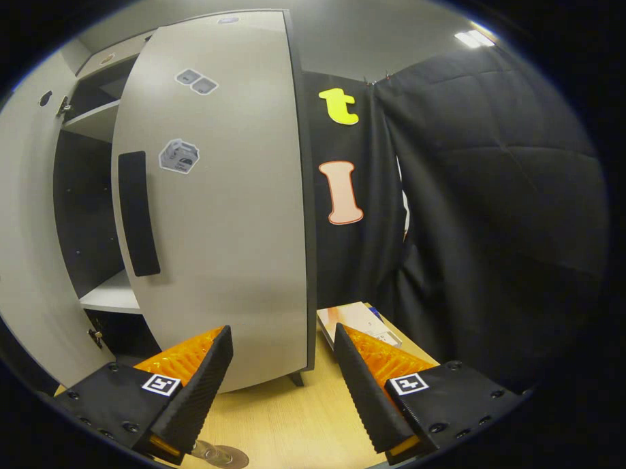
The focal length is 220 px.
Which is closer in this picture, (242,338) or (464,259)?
(242,338)

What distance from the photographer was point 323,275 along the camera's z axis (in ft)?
3.04

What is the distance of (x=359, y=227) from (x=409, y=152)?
1.522 feet

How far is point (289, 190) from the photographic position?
28.4 centimetres

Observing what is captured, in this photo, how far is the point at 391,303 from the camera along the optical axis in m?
1.06

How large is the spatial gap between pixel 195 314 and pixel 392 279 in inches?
39.34

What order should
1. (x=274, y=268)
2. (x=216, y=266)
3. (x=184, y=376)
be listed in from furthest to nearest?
1. (x=274, y=268)
2. (x=216, y=266)
3. (x=184, y=376)

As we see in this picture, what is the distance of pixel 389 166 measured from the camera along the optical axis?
3.154 ft

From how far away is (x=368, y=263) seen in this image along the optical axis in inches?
38.90

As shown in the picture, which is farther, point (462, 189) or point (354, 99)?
point (354, 99)

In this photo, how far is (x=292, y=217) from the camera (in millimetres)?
292

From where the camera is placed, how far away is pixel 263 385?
44.3 centimetres

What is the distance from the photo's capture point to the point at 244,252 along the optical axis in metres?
0.26

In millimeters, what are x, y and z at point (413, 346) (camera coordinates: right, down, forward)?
(349, 411, 576)

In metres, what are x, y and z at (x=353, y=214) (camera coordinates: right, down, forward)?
(0.178, -0.098, 0.939)

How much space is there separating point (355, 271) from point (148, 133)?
37.39 inches

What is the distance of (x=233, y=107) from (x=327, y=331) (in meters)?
0.64
